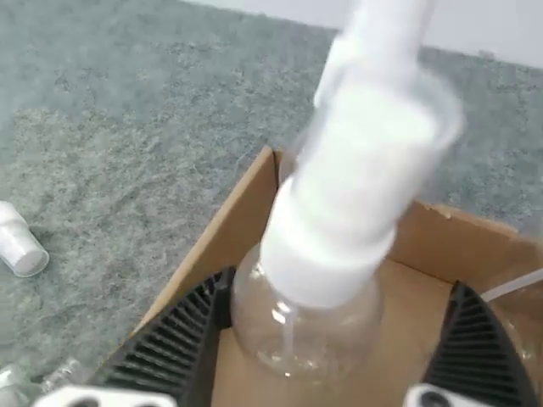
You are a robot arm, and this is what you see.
Does the camera see the spot at pixel (86, 281) from a shorter distance than the spot at pixel (509, 35)?
yes
From the camera, how far is the spot at pixel (524, 151)?
Around 0.282 m.
What's the depth of the spot at pixel (124, 381) in this frame?
The camera is 0.080 m from the spot at pixel (124, 381).
Is the spot at pixel (148, 43) less than 0.2 m out from the lens?
no
From this vantage point, how far off is the spot at pixel (68, 261)?
It's roughly 0.223 m from the lens.
